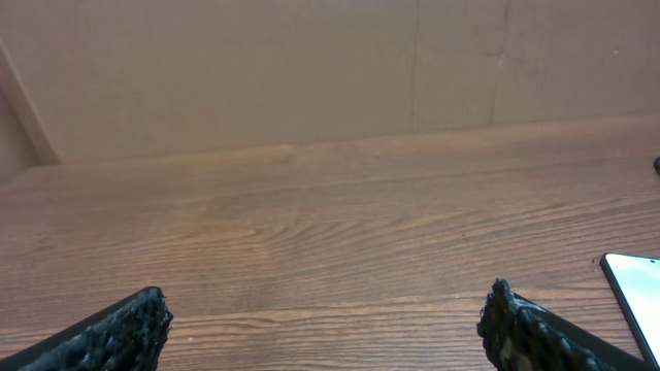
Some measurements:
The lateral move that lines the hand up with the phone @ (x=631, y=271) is 0.262 m to the right.
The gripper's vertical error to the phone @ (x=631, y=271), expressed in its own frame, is 0.121 m down.
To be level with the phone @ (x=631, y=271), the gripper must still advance 0.157 m.
